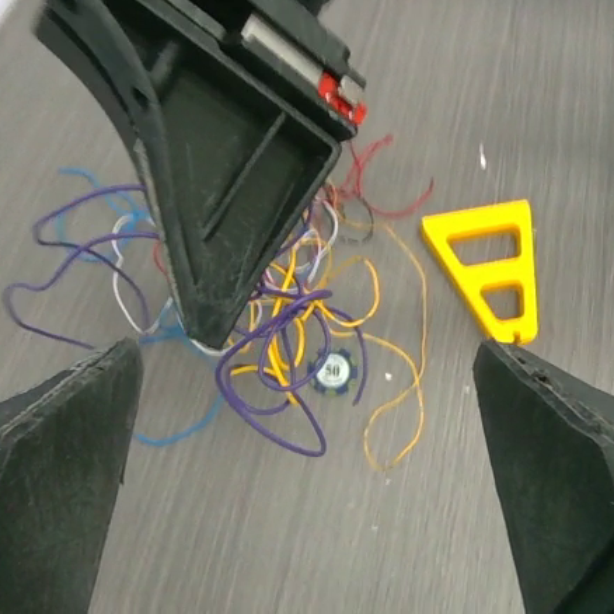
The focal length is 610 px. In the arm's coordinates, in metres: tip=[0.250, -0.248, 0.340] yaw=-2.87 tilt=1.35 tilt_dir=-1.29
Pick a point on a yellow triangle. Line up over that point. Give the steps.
Yellow triangle: pixel (505, 217)
Where the gripper would land: (353, 511)
Gap right in the picture ~ 0.139 m
Gap up in the picture ~ 0.237 m
Picture right, in the arm's axes = (cos(yaw), sin(yaw)) = (cos(-2.87), sin(-2.87)) = (-0.963, -0.268)
Picture up, in the arm's axes = (-sin(yaw), cos(yaw)) = (0.268, -0.963)
Move = gap right * picture right + gap up * picture up = 0.139 * (-0.963, -0.268) + 0.237 * (0.268, -0.963) = (-0.070, -0.265) m
Goal = tip + move = (0.250, -0.248) + (-0.070, -0.265) = (0.180, -0.513) m
Length of the move = sqrt((-0.070)**2 + (-0.265)**2) = 0.274 m
Lined up before moving (within 0.02 m)? 0.274 >= 0.02, so no
